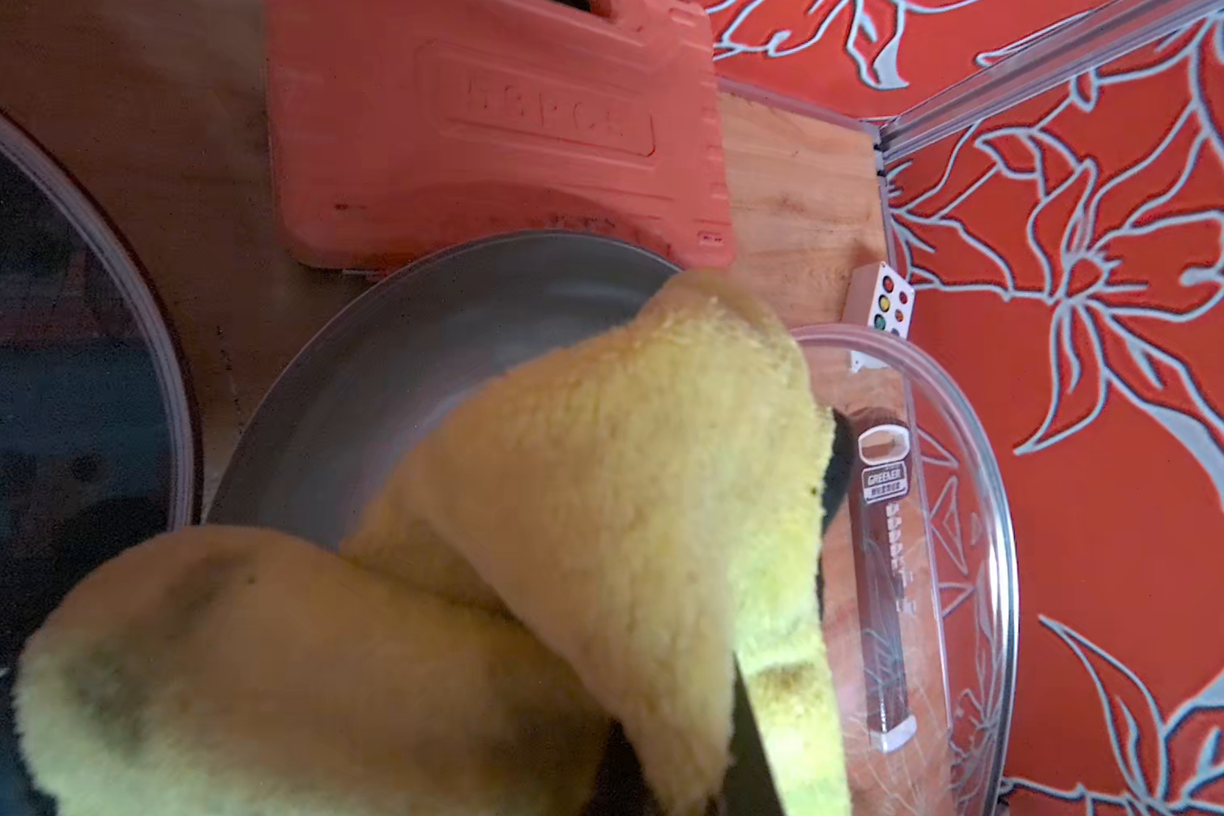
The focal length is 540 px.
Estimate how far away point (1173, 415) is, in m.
0.482
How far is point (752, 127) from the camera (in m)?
0.499
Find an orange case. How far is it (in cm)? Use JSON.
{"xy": [471, 108], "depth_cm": 29.0}
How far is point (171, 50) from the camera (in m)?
0.267
